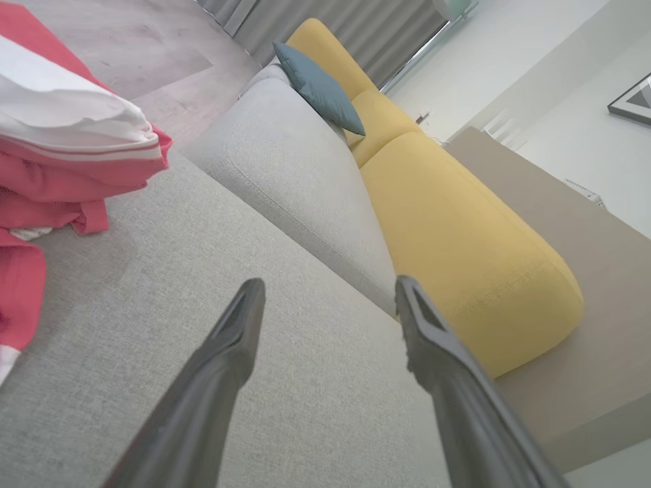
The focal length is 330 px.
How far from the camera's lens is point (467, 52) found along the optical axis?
248.2 cm

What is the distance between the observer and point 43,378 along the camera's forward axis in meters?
0.156

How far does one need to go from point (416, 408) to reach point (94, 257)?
0.375 metres

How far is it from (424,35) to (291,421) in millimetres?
3952

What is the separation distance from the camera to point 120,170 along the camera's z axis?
204 mm

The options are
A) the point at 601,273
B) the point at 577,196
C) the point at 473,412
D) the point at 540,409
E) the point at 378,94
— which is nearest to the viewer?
the point at 473,412

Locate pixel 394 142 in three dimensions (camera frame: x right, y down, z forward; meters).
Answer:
(0.330, -0.486, 1.607)

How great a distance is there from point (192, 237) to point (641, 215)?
1.504 m

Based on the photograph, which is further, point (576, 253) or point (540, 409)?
point (576, 253)

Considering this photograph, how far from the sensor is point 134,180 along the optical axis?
0.222 metres

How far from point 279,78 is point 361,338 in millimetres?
1493

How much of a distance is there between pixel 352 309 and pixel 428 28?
376.1 centimetres

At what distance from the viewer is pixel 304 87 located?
1.550 meters

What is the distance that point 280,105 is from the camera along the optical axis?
1.076 m

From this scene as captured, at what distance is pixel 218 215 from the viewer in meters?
0.367

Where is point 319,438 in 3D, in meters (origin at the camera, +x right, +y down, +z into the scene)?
(-0.005, 0.157, 0.257)

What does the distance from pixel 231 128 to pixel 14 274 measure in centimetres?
61.0

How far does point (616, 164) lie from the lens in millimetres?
1339

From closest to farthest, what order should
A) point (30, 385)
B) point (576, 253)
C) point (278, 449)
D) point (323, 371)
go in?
point (30, 385)
point (278, 449)
point (323, 371)
point (576, 253)

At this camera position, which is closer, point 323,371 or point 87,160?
point 87,160

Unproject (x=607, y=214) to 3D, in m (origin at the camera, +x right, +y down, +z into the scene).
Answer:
(0.818, -0.086, 0.936)

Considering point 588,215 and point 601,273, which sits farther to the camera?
point 588,215

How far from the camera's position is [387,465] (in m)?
0.291
